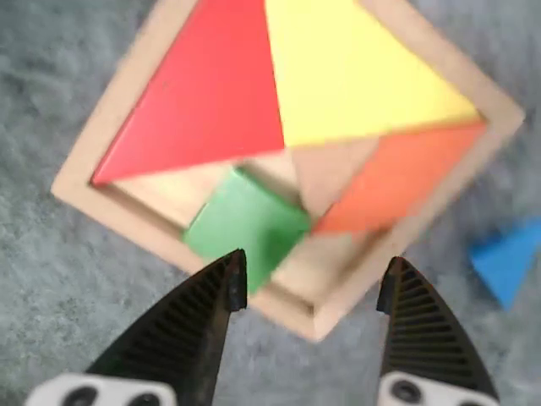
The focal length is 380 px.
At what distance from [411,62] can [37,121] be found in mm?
136

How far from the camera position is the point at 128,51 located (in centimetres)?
13.6

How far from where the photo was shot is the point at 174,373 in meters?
0.081

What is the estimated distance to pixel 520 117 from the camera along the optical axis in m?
0.143

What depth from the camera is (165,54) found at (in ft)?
0.432

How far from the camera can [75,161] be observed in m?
0.140

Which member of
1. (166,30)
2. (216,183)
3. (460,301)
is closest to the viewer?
(166,30)

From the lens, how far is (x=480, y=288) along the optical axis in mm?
177

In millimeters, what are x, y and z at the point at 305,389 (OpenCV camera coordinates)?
(19, 93, 189)

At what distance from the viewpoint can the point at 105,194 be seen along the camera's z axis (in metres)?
0.147

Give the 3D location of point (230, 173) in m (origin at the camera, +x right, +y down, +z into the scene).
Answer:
(-0.014, -0.009, 0.143)

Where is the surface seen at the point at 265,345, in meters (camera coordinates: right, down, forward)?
(-0.001, 0.068, 0.180)

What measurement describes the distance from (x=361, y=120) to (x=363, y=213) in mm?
36

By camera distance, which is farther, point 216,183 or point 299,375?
point 299,375

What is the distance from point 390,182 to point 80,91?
119 millimetres

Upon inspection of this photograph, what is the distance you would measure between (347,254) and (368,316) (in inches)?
1.44

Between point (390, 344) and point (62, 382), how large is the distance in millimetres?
68

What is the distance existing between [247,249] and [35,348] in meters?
0.110

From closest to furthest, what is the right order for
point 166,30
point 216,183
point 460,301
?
1. point 166,30
2. point 216,183
3. point 460,301

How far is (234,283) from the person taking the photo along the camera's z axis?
0.114 m

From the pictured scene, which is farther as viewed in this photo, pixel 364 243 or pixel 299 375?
pixel 299 375

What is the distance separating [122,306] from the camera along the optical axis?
0.554ft

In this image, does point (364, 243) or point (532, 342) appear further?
point (532, 342)
